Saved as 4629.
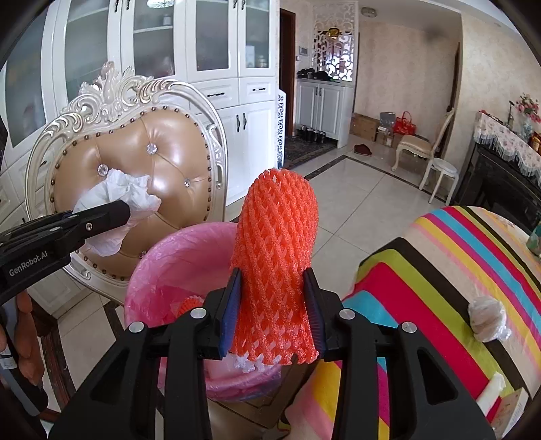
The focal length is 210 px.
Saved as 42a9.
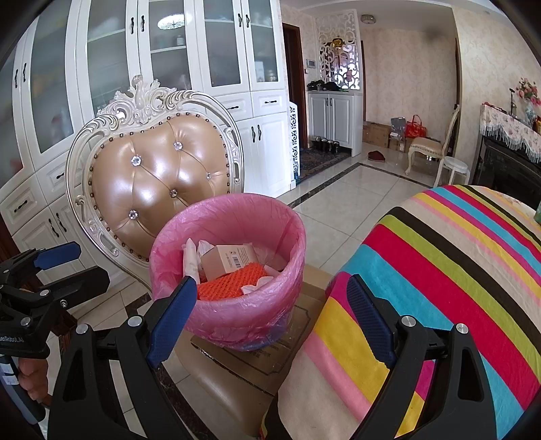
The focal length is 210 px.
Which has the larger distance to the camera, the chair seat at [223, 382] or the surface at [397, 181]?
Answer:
The surface at [397, 181] is further away.
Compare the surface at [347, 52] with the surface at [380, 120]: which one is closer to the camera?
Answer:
The surface at [347, 52] is the nearer one.
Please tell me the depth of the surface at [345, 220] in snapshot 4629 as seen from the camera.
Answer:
Roughly 5.2 feet from the viewpoint.
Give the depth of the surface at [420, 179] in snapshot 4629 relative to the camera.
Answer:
I'd estimate 7.3 feet.
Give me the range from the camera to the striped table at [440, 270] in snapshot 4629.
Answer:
About 0.9 feet from the camera.
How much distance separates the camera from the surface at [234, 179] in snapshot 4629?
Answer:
The surface at [234, 179] in snapshot 4629 sits about 5.3 feet away.
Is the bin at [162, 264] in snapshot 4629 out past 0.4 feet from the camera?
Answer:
Yes.
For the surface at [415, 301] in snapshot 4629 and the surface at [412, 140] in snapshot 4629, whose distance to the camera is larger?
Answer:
The surface at [412, 140] in snapshot 4629 is farther.
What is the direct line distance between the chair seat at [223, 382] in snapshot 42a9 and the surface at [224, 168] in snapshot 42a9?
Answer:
1.9 feet
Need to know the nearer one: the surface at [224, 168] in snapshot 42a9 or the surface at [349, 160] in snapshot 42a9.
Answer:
The surface at [224, 168] in snapshot 42a9 is nearer the lens.
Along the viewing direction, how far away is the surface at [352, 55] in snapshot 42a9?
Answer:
Approximately 7.1 feet.
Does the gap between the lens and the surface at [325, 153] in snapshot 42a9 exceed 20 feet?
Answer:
No.
